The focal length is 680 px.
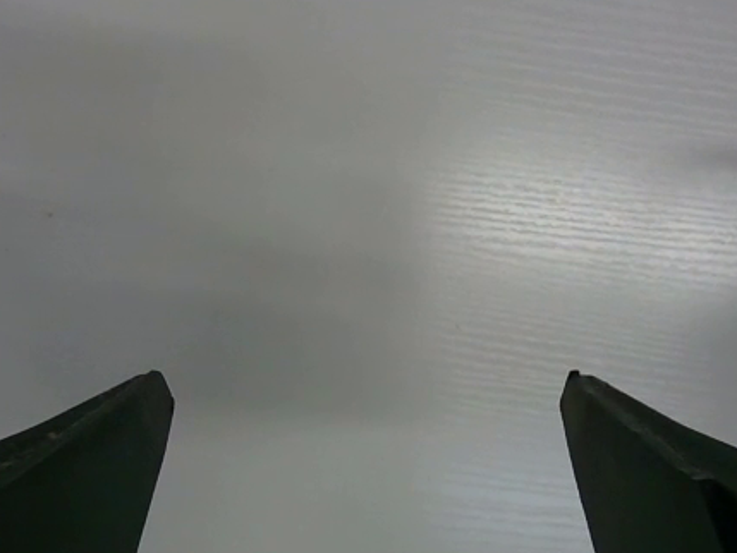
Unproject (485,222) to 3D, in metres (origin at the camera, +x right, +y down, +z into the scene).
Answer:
(0.045, -0.020, 0.257)

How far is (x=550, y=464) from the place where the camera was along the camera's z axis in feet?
0.90

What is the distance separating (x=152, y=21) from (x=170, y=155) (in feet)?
0.15

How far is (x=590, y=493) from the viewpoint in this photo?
0.12 meters

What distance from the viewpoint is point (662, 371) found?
268mm

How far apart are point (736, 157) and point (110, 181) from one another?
237 mm

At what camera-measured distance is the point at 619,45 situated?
9.78 inches

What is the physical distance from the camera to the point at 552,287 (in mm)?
262

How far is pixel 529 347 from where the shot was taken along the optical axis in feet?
0.87

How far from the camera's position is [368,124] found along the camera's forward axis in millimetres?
251

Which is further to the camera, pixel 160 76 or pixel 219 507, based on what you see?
pixel 219 507

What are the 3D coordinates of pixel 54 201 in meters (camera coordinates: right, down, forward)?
(-0.116, -0.027, 0.253)

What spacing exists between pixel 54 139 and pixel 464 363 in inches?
6.88

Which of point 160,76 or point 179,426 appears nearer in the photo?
point 160,76

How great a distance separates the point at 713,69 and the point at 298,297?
17.9 cm

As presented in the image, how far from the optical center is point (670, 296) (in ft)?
0.86

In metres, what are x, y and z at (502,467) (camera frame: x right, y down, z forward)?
(0.055, 0.079, 0.273)

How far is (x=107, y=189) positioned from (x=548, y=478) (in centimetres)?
20.8

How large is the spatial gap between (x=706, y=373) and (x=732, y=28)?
5.28 inches

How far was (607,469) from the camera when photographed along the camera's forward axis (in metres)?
0.12

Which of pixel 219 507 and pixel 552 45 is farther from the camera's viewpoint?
pixel 219 507
